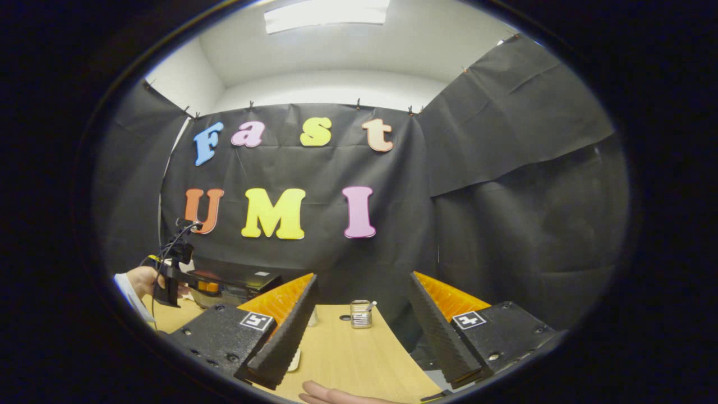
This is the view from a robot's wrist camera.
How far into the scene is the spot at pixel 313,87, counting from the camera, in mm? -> approximately 1291 mm
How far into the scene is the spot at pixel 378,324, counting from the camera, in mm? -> approximately 559 mm
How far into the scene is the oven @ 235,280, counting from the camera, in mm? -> approximately 473 mm
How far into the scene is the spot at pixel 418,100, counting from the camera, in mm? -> approximately 1452 mm
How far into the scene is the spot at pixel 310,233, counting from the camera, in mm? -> approximately 904 mm
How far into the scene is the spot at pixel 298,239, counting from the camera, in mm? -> approximately 890 mm
